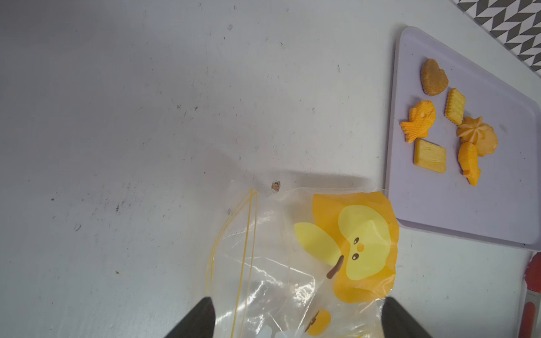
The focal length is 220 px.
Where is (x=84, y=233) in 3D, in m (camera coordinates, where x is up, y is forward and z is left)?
(-0.050, 0.186, 0.151)

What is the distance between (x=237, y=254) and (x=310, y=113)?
17.2 cm

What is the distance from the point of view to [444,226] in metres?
0.32

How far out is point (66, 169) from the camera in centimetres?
18.8

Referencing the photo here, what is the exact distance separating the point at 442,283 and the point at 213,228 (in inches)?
13.09

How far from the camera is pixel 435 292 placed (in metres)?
0.30

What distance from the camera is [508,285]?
352mm

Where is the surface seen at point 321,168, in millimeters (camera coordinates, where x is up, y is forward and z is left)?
(0, 263, -63)

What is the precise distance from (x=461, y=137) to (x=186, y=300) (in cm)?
45.2

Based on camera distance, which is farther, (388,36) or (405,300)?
(388,36)

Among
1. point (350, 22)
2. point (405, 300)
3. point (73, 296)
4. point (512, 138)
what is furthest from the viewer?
point (512, 138)

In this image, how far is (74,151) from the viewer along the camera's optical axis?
0.19m

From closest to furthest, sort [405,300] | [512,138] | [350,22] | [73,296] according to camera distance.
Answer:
[73,296]
[405,300]
[350,22]
[512,138]

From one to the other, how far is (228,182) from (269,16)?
7.57 inches

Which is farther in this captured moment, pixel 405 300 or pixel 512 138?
pixel 512 138

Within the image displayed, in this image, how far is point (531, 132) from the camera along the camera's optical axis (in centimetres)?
42.6

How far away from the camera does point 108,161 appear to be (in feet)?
0.65

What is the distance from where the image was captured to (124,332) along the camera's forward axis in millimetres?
183

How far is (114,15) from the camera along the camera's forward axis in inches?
8.45

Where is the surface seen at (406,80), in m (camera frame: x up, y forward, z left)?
(0.126, 0.332, -0.209)

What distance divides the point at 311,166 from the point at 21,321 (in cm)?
27.1

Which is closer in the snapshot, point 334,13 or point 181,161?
point 181,161

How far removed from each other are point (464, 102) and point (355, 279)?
34.5 cm
